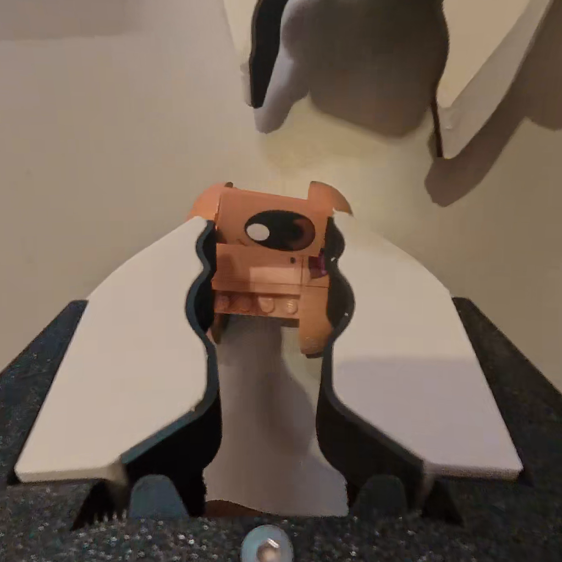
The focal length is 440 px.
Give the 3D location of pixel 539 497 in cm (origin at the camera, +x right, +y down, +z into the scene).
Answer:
(3.4, 2.8, 6.2)

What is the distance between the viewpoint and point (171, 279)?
98mm

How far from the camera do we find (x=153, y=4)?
18.8cm

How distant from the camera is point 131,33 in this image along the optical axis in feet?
0.619

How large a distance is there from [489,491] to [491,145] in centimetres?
13.8

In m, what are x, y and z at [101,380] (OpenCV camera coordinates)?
(-0.031, 0.016, 0.076)

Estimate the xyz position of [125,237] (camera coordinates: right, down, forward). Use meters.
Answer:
(-0.066, -0.019, 0.184)

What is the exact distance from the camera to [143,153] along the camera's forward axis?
18.4cm

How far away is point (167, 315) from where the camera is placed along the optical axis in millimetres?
89

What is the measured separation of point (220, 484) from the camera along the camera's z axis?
0.564 feet

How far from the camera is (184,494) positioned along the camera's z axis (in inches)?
6.78

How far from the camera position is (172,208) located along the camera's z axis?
181 mm

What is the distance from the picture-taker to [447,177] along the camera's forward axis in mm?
165

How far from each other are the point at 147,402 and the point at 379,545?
40 millimetres
